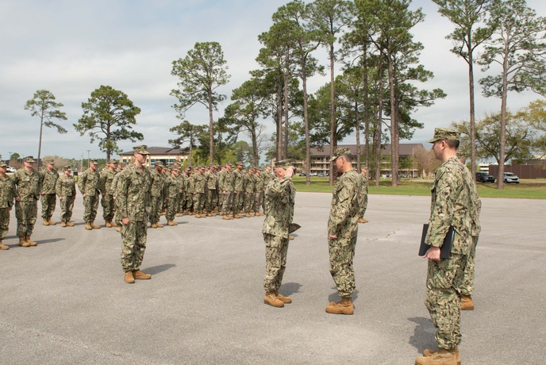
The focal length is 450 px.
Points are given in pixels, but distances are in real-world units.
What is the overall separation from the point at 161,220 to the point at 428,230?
12.5m

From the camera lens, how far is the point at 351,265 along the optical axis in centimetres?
561

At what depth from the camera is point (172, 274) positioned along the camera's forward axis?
296 inches

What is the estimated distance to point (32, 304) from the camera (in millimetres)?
5736

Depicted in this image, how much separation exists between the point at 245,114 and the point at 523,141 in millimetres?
31577

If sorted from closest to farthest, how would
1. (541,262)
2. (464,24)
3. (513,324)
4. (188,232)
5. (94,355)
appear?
(94,355), (513,324), (541,262), (188,232), (464,24)

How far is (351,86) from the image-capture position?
5418cm

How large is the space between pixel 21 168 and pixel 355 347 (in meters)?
11.0

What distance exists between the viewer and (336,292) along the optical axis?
22.0 ft

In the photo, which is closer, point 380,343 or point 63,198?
point 380,343

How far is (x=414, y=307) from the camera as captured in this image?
5.93 metres

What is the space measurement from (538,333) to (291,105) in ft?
168

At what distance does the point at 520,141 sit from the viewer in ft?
170

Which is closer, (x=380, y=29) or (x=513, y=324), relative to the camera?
(x=513, y=324)

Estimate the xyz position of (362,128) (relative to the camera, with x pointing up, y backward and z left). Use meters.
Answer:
(7.39, -62.20, -12.19)

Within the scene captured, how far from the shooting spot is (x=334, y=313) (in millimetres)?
5681

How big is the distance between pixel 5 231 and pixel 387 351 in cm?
895

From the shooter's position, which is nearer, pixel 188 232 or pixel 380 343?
pixel 380 343

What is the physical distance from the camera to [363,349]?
4.57m

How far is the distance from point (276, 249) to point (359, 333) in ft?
4.96

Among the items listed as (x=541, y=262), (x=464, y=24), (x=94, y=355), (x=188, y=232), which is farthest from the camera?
(x=464, y=24)

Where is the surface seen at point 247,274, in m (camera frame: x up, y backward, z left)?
(-1.54, -7.57, 0.44)

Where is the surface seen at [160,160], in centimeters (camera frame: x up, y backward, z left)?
(80, -1612, 408)
